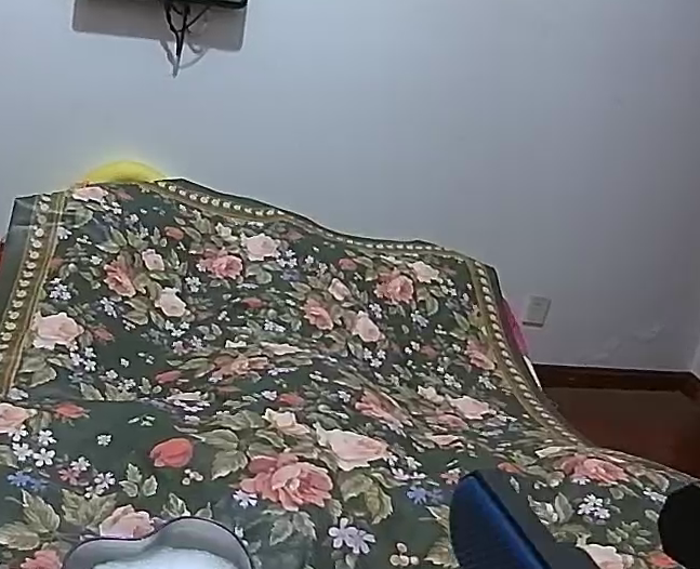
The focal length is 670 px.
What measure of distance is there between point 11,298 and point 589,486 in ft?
2.01

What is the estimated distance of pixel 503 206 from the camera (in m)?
1.92

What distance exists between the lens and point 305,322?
84.3 cm

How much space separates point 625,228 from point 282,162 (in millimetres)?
1164

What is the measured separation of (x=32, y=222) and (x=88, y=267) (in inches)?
4.01

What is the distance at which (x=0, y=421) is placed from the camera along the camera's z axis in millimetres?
408

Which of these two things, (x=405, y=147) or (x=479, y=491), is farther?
(x=405, y=147)

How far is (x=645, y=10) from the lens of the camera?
1833 millimetres

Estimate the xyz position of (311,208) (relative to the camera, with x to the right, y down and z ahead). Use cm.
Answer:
(-10.1, -20.2, 176.7)

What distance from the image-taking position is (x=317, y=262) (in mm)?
962

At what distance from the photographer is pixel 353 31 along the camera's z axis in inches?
63.98

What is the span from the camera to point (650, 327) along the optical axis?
2.26 m

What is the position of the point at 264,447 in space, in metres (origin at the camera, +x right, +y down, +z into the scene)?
(-0.056, 0.112, 0.446)

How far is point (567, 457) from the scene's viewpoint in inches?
21.07

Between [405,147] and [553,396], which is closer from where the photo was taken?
[405,147]

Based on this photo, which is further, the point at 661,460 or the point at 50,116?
the point at 661,460

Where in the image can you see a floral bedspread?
(226, 369)

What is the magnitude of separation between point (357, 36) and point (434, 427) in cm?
121.6
